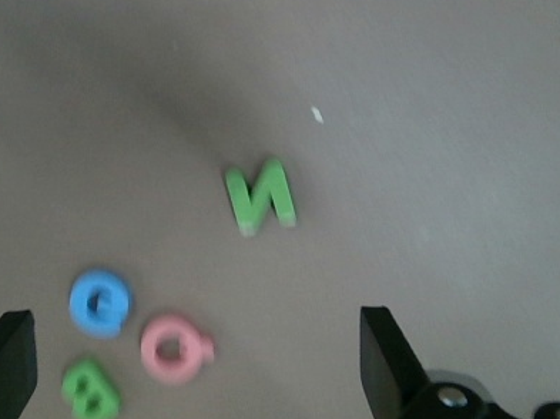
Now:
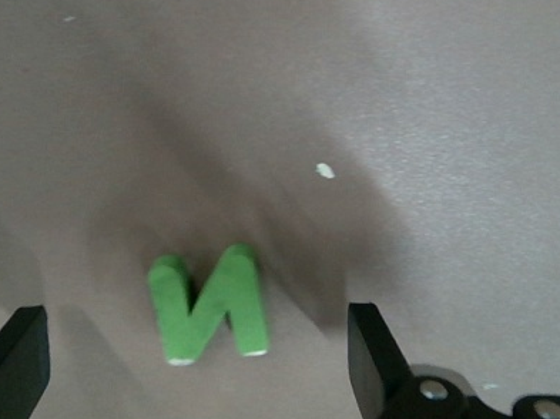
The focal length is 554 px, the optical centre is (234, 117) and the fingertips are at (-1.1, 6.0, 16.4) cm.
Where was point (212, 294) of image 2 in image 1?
[262, 188]
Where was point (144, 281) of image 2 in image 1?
[222, 183]
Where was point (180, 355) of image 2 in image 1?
[247, 229]
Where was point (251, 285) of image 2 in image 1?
[283, 181]
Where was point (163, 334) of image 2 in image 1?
[237, 213]
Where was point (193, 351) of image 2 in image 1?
[254, 226]
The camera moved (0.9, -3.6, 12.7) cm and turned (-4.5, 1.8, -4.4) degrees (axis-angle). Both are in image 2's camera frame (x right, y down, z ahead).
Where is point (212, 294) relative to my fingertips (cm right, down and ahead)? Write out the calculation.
Same point in image 1: (262, 188)
Lens distortion: small
Corrected for the turn = (262, 188) rotated by (4.5, -1.8, 4.4) degrees = (241, 145)
Shift in y = 145 − 294 = -149 px
Pixels from centre = 145 − 117 = 28 px
Depth = (focal length × move down − pixels from centre × move ahead) ÷ shift = (554 × (-3.6) − 28 × 12.7) ÷ (-149) = (-1994.4 − 355.6) ÷ (-149) = -2350 ÷ (-149) = 15.8 cm
Right of the camera = (x − centre x) × depth ÷ focal length = (212 − 234) × 15.8 ÷ 554 = -0.6 cm
Down from the camera = (y − centre y) × depth ÷ focal length = (294 − 117) × 15.8 ÷ 554 = 5.0 cm
From the fingertips = (right, down, depth) − fingertips = (-0.6, 5.0, 15.8) − (-1.1, 6.0, 16.4) = (0.5, -1.0, -0.6) cm
If I closed now, would that point be between the fingertips? yes
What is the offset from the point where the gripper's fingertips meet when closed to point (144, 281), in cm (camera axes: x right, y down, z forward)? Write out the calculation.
Same point in image 1: (222, 183)
Lens distortion: small
Corrected for the turn = (222, 183) rotated by (4.5, -1.8, 4.4) degrees = (201, 138)
Shift in y = 138 − 281 = -143 px
Pixels from centre = 138 − 117 = 21 px
Depth = (focal length × move down − pixels from centre × move ahead) ÷ shift = (554 × (-3.6) − 21 × 12.7) ÷ (-143) = (-1994.4 − 266.7) ÷ (-143) = -2261.1 ÷ (-143) = 15.8 cm
Right of the camera = (x − centre x) × depth ÷ focal length = (144 − 234) × 15.8 ÷ 554 = -2.6 cm
Down from the camera = (y − centre y) × depth ÷ focal length = (281 − 117) × 15.8 ÷ 554 = 4.7 cm
From the fingertips = (right, down, depth) − fingertips = (-2.6, 4.7, 15.8) − (-1.1, 6.0, 16.4) = (-1.5, -1.3, -0.6) cm
If I closed now, would that point be between the fingertips? maybe
